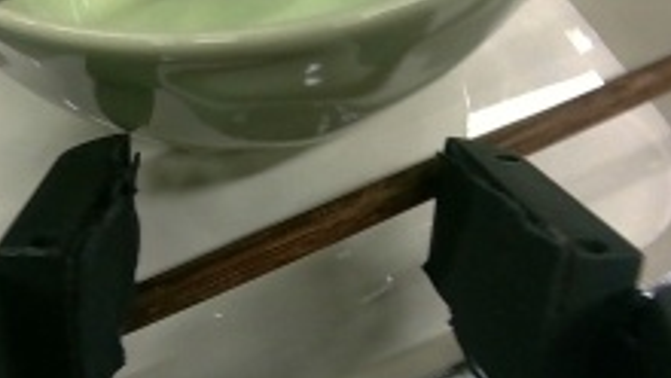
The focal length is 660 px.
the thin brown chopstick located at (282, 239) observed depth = 0.10 m
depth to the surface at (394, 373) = 0.11 m
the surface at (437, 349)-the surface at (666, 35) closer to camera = The surface at (437, 349)
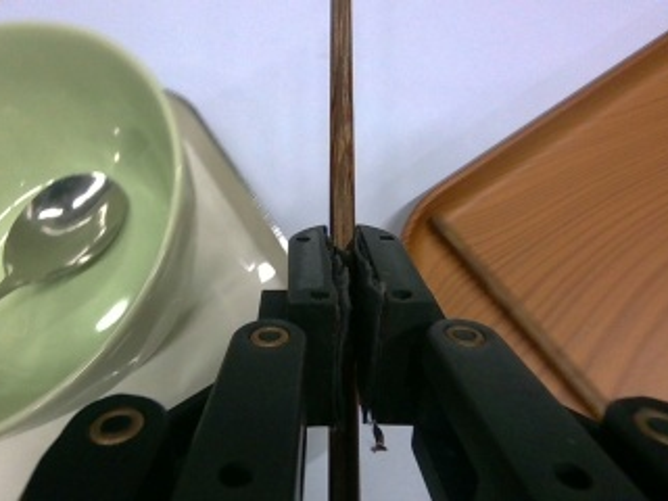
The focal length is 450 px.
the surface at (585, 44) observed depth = 0.20 m
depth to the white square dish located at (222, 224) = 0.17 m
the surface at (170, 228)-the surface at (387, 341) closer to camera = The surface at (387, 341)
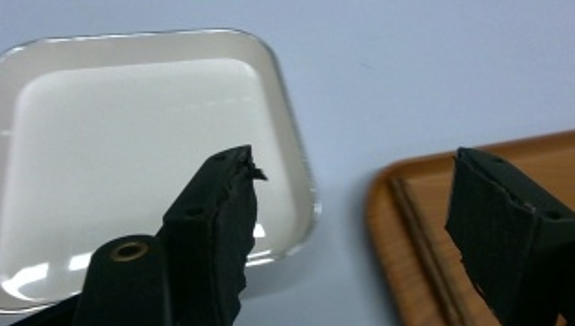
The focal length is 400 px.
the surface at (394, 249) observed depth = 0.20 m
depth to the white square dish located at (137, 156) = 0.22 m
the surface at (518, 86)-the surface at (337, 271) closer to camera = The surface at (337, 271)
